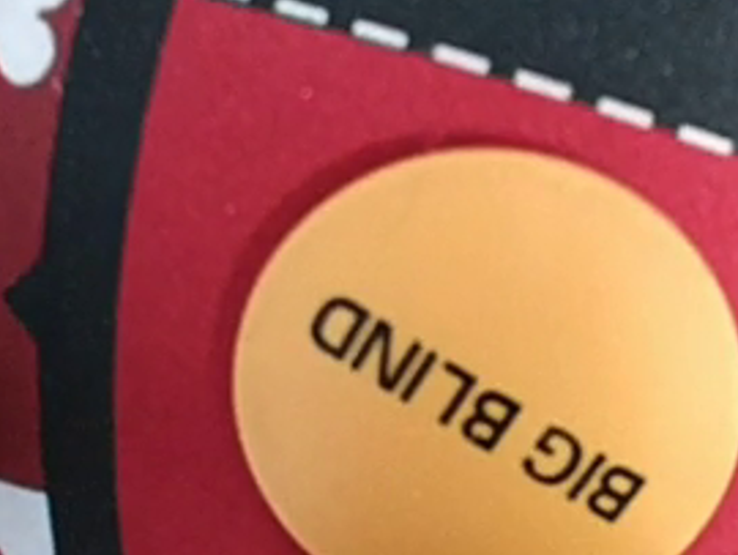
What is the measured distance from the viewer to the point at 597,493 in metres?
0.084

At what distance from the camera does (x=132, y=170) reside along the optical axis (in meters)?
0.089

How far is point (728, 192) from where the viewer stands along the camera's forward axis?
78mm

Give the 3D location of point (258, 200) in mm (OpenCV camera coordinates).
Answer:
(-11, -7, 87)

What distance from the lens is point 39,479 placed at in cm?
10.1

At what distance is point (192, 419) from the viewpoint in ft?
0.310

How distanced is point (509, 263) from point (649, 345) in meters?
0.015

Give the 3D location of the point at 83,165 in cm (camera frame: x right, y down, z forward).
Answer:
(-2.9, -1.1, 9.0)

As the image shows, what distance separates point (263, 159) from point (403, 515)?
37 mm

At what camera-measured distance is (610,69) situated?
0.077m

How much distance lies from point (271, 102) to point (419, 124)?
0.046 feet

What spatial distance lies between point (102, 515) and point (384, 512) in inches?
1.35

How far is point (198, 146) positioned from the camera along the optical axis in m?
0.086

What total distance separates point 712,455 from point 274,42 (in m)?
0.056

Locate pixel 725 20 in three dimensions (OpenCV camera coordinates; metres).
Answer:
(0.031, -0.022, 0.074)

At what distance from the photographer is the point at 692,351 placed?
0.079 metres

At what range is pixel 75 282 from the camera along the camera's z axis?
93 mm
